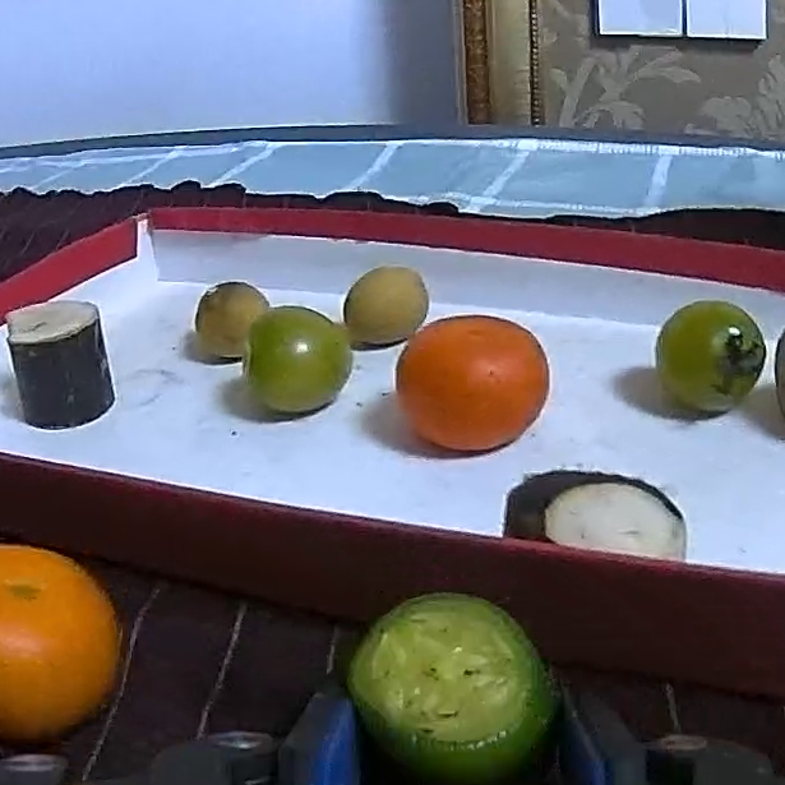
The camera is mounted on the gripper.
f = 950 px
Operator: Should the camera swing left or right to bring the orange at (24, 642) toward the centre of the view?
Robot: left
Operator: Which side of the photo, bottom or top, should a crop start from so that the orange at (24, 642) disappears before the orange-red tomato at (471, 383)?
Robot: bottom
Operator: Moving sideways at a steady speed, the orange at (24, 642) would exit the picture slowest by heading which way, right or left?
Robot: right
Operator: With a dark bar growing down from the image's top, would the orange at (24, 642) stay uncovered longer than the orange-red tomato at (471, 383)?
Robot: yes
